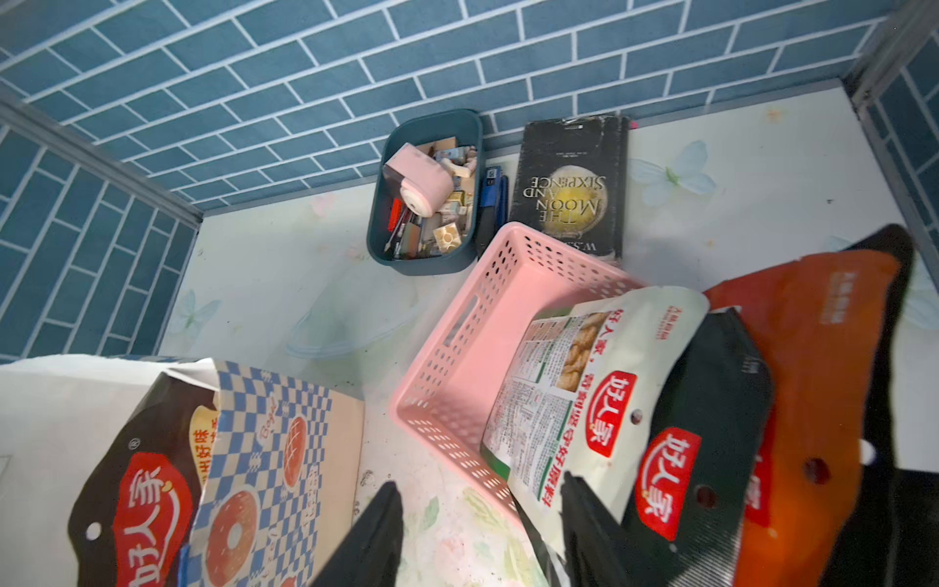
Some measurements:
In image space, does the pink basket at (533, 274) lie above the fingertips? Yes.
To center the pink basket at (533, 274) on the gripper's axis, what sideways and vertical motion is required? It's 7.9 cm to the right and 8.1 cm down.
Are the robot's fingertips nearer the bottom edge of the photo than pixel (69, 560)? No.
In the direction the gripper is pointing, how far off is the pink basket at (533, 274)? 36.4 cm.
